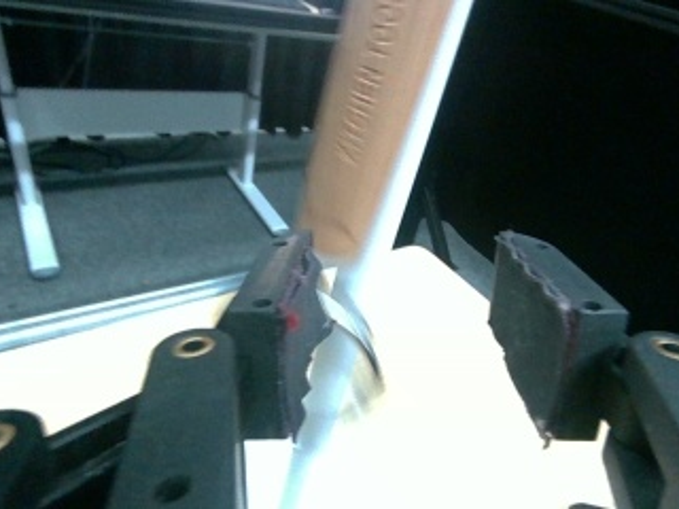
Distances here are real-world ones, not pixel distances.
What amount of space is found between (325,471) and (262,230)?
1433 millimetres

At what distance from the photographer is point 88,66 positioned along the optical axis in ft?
5.678

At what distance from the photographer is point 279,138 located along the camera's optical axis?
2487 millimetres

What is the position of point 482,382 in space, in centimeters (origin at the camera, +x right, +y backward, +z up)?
(16.4, -51.9, -14.7)

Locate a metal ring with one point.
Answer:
(355, 340)

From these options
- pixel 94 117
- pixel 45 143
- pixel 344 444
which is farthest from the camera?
pixel 45 143

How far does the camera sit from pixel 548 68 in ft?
3.516

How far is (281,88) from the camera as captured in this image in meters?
2.353

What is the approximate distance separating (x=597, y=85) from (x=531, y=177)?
260mm

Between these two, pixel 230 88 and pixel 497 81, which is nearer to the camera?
pixel 497 81

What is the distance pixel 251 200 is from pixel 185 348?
6.031 feet

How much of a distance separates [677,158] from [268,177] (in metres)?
1.588

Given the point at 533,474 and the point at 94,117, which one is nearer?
the point at 533,474

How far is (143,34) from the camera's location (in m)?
1.753

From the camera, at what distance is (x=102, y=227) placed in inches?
62.46

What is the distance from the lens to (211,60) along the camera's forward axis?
193.5cm

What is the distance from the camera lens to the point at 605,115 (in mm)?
998

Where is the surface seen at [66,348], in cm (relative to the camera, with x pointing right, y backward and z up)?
(-25.8, -44.8, -9.0)
